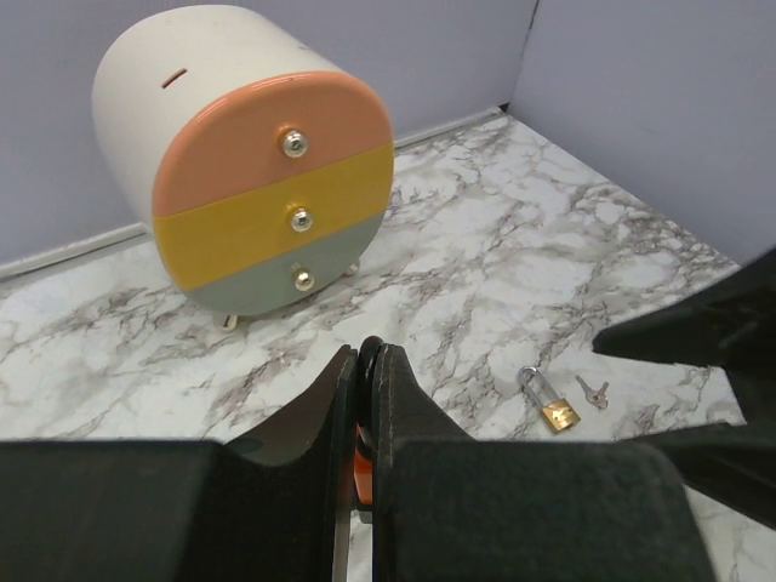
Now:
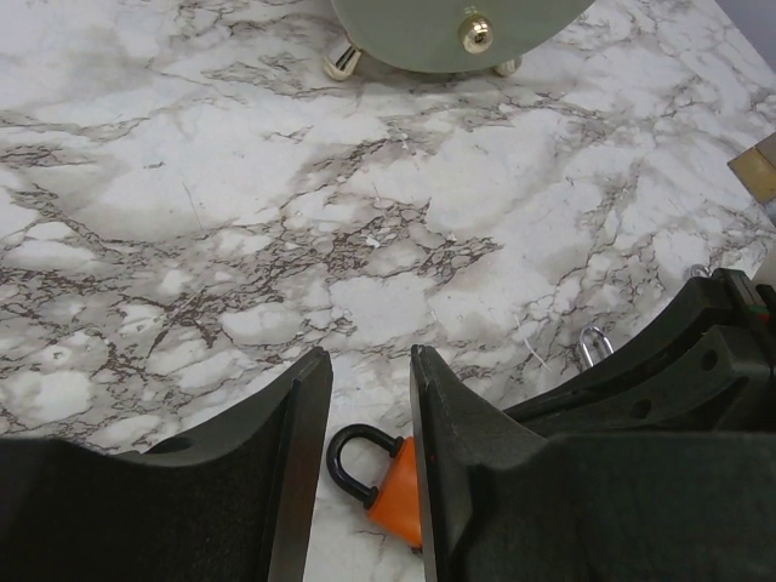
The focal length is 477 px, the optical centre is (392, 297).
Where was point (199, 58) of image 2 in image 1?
[136, 354]
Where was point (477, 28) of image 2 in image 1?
[301, 277]
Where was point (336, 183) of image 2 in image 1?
[236, 408]
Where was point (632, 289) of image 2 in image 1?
[471, 406]
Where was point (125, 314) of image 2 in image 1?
hidden
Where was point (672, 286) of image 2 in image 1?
[507, 391]
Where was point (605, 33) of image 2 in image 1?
[435, 200]
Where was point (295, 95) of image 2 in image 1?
[202, 354]
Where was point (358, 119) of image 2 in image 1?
[247, 354]
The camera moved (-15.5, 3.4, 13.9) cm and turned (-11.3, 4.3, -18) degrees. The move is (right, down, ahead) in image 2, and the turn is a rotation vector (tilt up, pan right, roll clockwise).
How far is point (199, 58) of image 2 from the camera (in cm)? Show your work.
In image 1: (136, 354)
Lens distortion: small
Corrected for the turn = (136, 354) rotated by (11.3, -4.3, 18) degrees = (94, 169)
Shift in y = 169 - 58 = 111 px
Pixels from centre = 169 - 297 = -128 px
Depth = (focal length * move down - pixels from centre * move ahead) / shift = (477 * 3.4 - (-128) * 13.9) / 111 = (1621.8 - (-1779.2)) / 111 = 3401 / 111 = 30.6 cm
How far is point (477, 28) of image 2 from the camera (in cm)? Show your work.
In image 1: (301, 277)
Lens distortion: small
Corrected for the turn = (301, 277) rotated by (11.3, -4.3, 18) degrees = (286, 146)
Shift in x = 286 - 477 = -191 px
Pixels from centre = 286 - 392 = -106 px
Depth = (focal length * move right - pixels from centre * move ahead) / shift = (477 * (-15.5) - (-106) * 13.9) / (-191) = (-7393.5 - (-1473.4)) / (-191) = -5920.1 / (-191) = 31.0 cm
